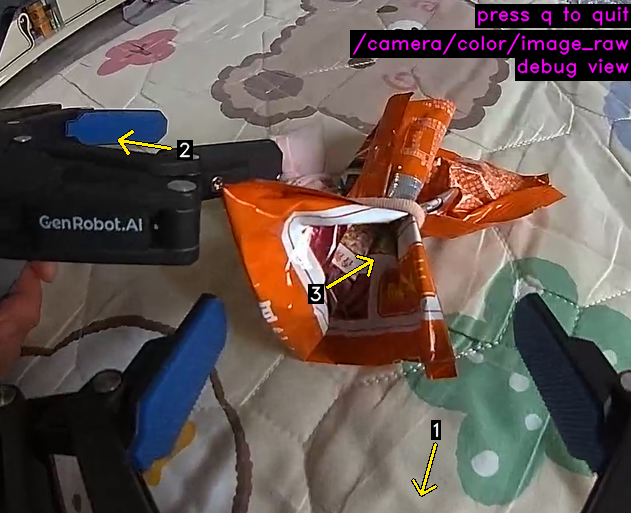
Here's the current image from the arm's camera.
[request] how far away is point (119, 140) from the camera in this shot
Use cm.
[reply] Approx. 19.1 cm
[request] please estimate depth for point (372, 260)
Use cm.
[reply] Approx. 12.8 cm
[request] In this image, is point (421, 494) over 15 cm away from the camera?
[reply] Nope
